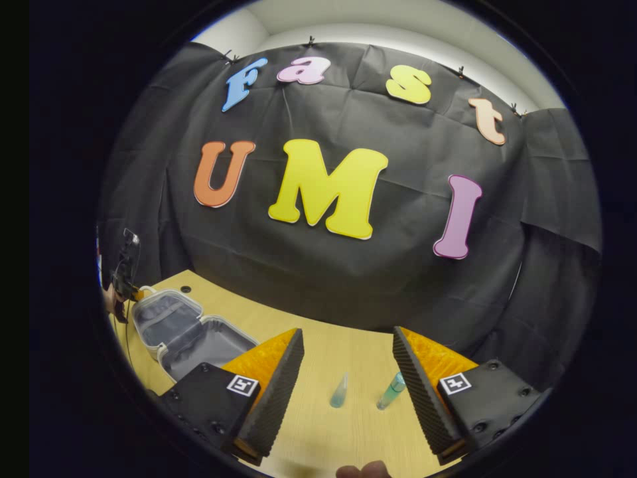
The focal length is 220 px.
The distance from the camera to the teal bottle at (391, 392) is 0.309 m.
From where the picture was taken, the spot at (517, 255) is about 0.637 m away.
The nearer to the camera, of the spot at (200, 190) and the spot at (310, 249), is the spot at (310, 249).
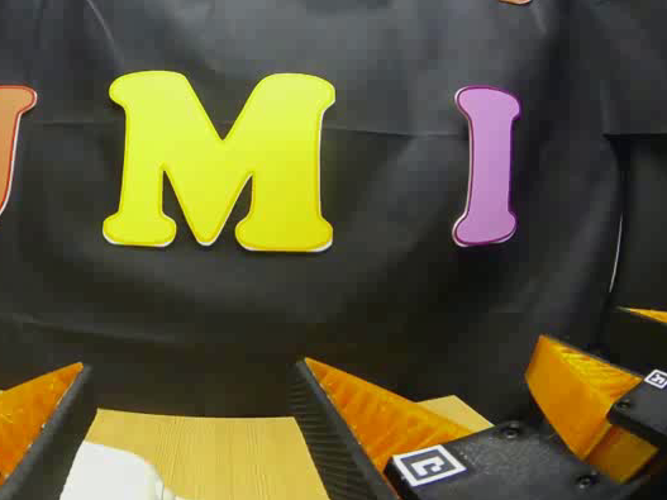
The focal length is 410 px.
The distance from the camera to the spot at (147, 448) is 0.478 m.
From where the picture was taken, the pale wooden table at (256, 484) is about 0.453 m away.
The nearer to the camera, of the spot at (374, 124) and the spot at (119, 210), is the spot at (119, 210).
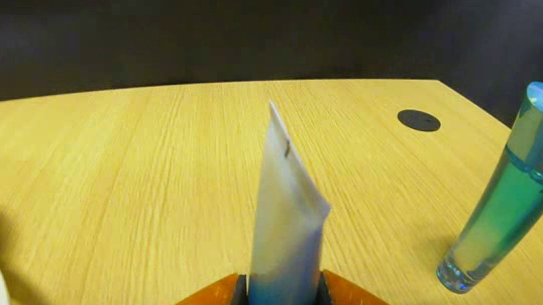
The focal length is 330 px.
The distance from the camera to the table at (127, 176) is 0.260 m.
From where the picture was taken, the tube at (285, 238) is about 0.104 m away.
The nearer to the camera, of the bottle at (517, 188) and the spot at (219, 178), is the bottle at (517, 188).
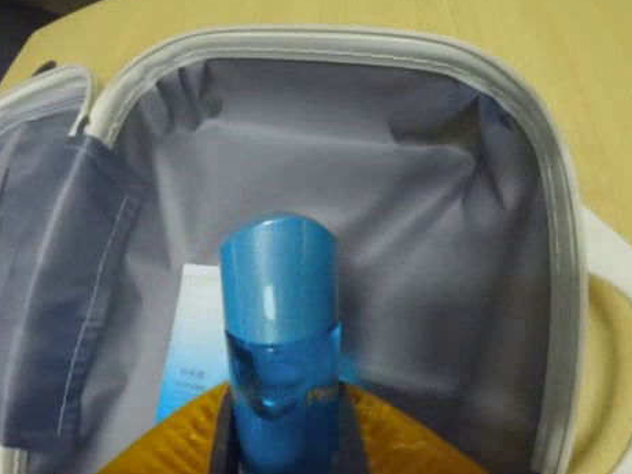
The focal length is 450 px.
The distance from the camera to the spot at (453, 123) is 0.217 m.
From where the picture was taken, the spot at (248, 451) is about 0.121 m away.
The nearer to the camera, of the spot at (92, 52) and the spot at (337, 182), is the spot at (337, 182).
